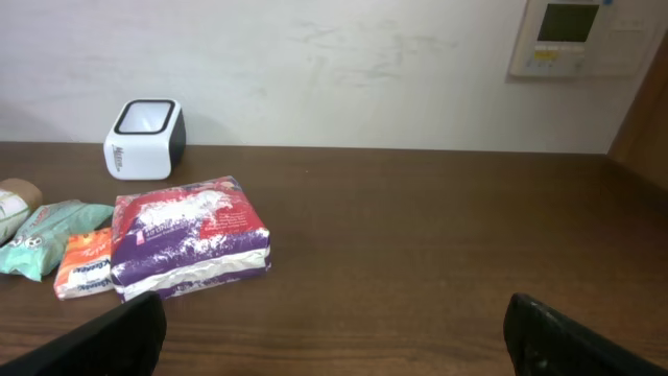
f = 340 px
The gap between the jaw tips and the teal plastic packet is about 34 cm.
